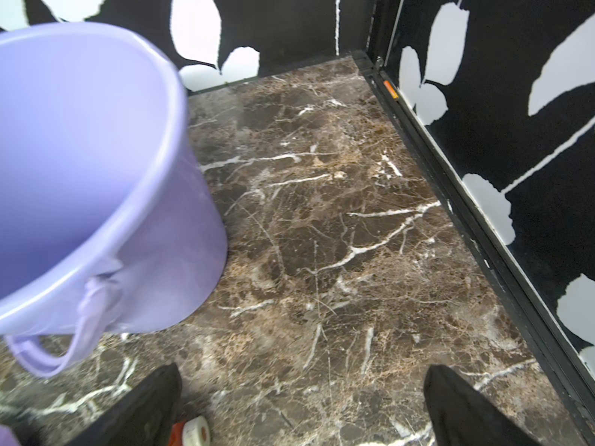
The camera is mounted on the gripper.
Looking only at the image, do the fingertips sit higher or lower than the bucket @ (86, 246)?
lower
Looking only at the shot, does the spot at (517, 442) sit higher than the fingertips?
no
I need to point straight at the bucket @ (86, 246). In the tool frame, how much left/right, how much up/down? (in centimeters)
left: 9.5; up: 3.3
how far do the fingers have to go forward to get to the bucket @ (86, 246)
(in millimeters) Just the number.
33
